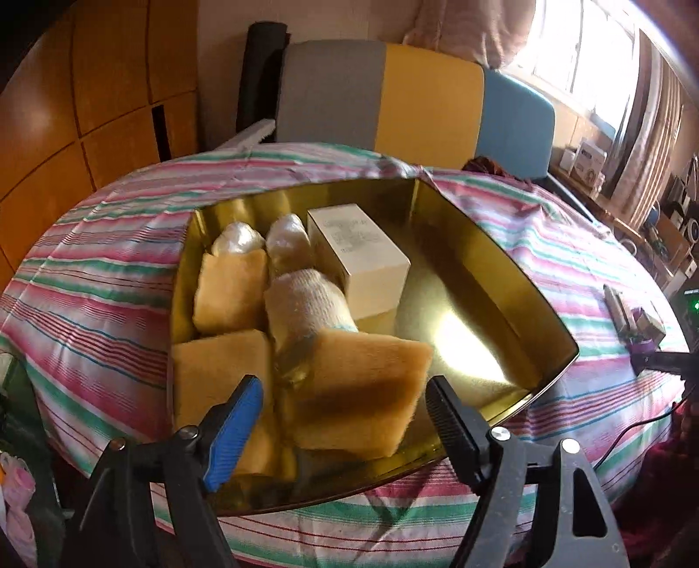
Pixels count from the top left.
Input: Out of the spot at pixel (451, 247) and the spot at pixel (254, 514), which is closer in?
Output: the spot at pixel (254, 514)
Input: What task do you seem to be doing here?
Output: I seem to be picking up or placing items in a gold tray.
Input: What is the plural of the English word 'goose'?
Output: The plural of 'goose' is 'geese'.
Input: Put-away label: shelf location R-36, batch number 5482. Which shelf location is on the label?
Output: The shelf location is R-36.
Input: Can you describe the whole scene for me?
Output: A gold tray with tan blocks, a white box and whitish bundles rests on a surface covered by a pink, green and white striped cloth. Behind it is a padded panel in grey, yellow and blue, with wooden panelling on the left and a bright window on the right. A few small items lie on the cloth at the right, and your black gripper is in the foreground.
Input: how far apart the spot at pixel (260, 115) and the gold tray at (503, 280)
Measure in cm.
Output: 105.9 cm
Input: Which one is closer up, the spot at pixel (169, 187) or the spot at pixel (124, 406)?
Output: the spot at pixel (124, 406)
Input: The gold tray at (503, 280) and the spot at pixel (273, 181): which is further from the camera?
Output: the spot at pixel (273, 181)
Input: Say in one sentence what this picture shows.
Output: A shiny gold tray holding tan blocks, a white box and some pale wrapped items sits on a striped cloth, with black gripper fingers reaching in from the bottom edge.
